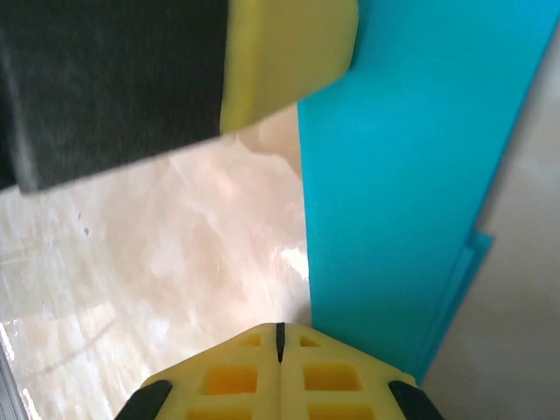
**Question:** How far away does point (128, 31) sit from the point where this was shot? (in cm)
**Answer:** ~4.7cm

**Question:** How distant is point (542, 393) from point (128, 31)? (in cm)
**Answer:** ~9.1cm

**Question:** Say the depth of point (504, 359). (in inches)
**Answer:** ~2.6in

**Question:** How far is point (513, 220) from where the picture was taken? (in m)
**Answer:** ~0.063m

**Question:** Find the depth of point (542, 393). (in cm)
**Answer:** ~6.2cm

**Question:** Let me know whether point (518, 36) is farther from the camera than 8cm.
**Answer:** no

